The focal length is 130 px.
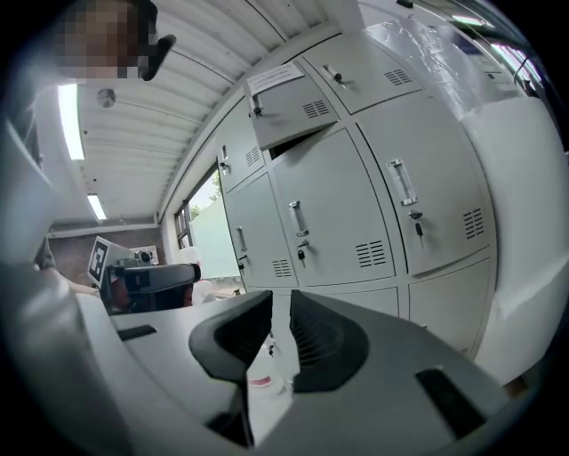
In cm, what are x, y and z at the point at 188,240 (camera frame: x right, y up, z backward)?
(-235.9, -39.1, -286.7)

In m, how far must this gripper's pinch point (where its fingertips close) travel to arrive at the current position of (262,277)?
0.449

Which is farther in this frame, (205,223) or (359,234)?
(205,223)

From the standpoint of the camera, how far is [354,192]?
1.057 ft

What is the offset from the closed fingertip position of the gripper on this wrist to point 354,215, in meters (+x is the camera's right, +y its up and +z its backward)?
(0.191, 0.077, -0.220)

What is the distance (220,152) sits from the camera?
25.01 inches

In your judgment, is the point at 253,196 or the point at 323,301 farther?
the point at 253,196

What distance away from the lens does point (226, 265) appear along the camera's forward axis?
6.639 feet

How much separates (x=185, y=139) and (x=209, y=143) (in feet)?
1.773

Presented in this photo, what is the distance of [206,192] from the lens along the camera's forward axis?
229.1 centimetres

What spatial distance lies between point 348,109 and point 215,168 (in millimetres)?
2258

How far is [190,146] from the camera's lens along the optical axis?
1634 millimetres

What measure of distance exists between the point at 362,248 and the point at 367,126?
331 mm

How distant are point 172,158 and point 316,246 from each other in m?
2.820

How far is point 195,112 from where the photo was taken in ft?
4.083

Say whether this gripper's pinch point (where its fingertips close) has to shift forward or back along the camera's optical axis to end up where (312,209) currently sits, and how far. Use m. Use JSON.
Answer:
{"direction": "forward", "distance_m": 0.283}

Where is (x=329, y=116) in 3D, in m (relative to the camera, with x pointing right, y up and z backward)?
(0.136, 0.327, -0.326)

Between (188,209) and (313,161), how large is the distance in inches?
134.52

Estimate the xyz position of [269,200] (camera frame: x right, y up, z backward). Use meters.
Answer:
(-0.051, 0.087, -0.473)

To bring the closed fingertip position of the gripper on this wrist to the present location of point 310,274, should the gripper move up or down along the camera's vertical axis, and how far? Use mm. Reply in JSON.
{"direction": "down", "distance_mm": 105}

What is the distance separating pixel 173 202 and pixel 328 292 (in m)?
3.760

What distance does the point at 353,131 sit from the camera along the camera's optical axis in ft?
0.992

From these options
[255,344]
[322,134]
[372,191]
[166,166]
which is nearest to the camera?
[255,344]

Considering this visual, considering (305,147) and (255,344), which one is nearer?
(255,344)

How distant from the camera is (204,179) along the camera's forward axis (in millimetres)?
2231

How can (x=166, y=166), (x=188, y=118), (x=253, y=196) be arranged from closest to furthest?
(x=253, y=196), (x=188, y=118), (x=166, y=166)

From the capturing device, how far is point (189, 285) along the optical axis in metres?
0.151
